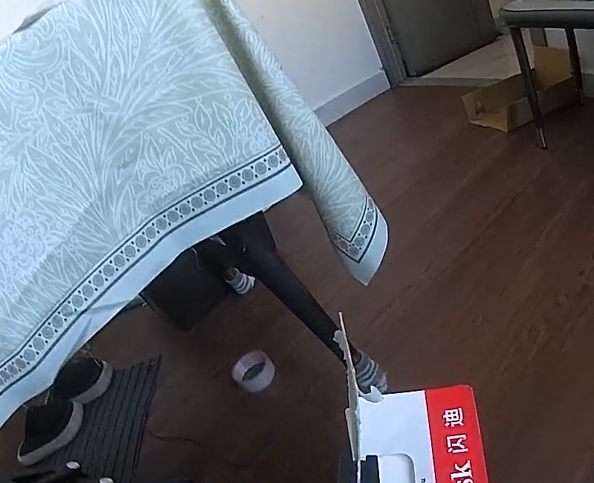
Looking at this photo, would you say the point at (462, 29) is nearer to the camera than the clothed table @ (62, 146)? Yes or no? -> No
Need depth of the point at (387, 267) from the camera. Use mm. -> 1025mm
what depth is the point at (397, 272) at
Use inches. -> 39.3in
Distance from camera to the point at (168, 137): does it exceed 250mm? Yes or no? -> Yes
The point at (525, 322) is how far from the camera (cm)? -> 73.4cm
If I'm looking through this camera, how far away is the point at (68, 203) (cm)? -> 37.8cm
